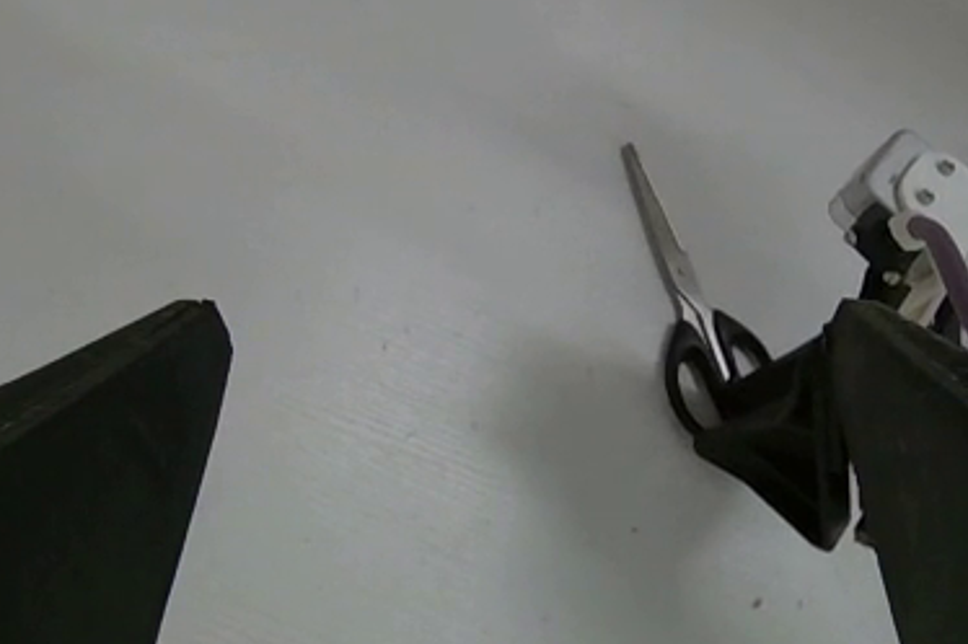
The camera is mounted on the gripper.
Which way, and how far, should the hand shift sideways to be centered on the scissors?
right: 0.077 m
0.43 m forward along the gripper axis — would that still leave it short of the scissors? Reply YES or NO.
NO
